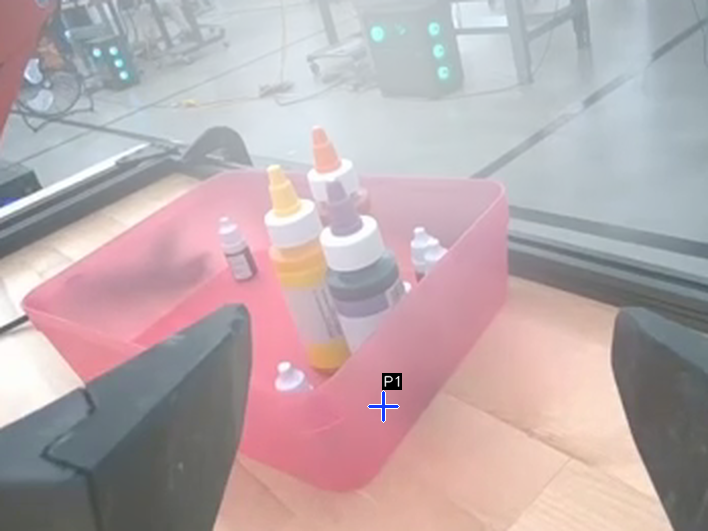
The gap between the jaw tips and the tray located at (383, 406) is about 0.21 meters.
